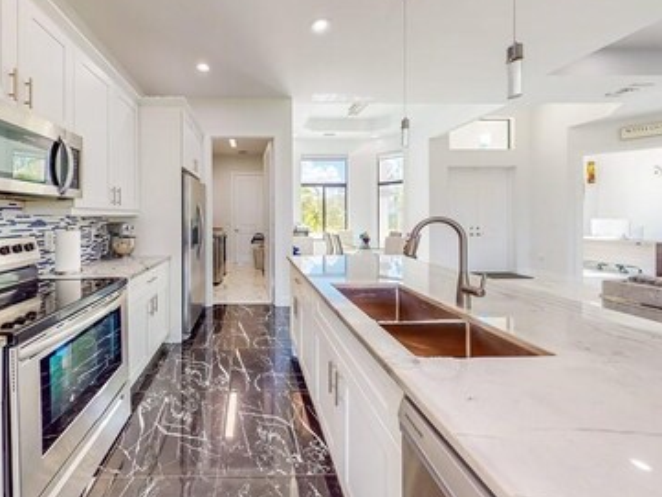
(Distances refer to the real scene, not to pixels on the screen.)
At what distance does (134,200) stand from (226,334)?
63.8 inches

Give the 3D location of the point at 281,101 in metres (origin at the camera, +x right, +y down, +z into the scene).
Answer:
(-0.73, -1.98, 4.82)

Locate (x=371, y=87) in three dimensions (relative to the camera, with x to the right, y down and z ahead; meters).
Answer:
(0.40, -1.99, 4.62)

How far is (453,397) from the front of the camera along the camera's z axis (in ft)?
2.81

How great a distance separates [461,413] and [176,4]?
2967mm

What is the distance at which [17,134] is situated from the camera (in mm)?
1352

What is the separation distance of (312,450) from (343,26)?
302cm

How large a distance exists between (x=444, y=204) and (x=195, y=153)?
484cm

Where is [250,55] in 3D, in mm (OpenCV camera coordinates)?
(-820, -1868, 3380)

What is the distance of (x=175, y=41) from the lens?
2948 mm

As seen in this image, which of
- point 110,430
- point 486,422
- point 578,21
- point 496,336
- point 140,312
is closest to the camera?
point 486,422

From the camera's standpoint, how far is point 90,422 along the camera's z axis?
159 cm

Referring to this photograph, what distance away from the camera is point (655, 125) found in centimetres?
638

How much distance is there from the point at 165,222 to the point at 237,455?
2194 millimetres

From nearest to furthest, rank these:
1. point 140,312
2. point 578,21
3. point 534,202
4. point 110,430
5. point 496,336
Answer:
point 496,336 < point 110,430 < point 140,312 < point 578,21 < point 534,202

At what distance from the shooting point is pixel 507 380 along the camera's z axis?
953 millimetres

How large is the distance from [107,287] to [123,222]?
1.77m

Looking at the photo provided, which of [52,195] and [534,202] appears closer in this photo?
[52,195]

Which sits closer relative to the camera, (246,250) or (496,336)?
(496,336)

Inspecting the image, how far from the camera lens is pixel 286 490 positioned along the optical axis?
1.81m

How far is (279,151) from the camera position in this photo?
15.9 feet

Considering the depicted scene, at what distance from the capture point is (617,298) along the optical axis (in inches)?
136

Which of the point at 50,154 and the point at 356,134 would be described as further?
the point at 356,134
